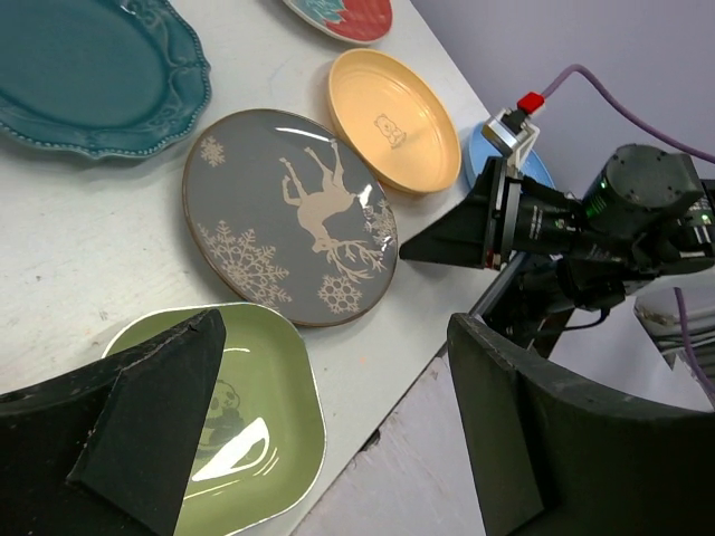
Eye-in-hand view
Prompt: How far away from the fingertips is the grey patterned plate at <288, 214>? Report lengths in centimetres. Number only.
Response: 27

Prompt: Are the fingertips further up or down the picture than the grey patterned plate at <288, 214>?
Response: down

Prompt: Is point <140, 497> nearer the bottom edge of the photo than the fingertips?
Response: yes

